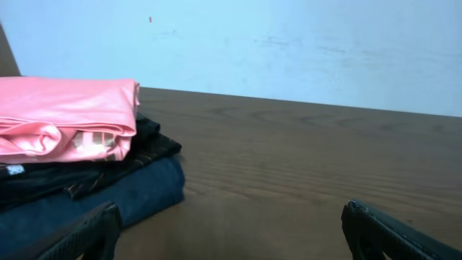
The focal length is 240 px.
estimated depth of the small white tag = 8 inches
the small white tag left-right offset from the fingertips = 7 inches left
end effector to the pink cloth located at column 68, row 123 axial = 5 inches
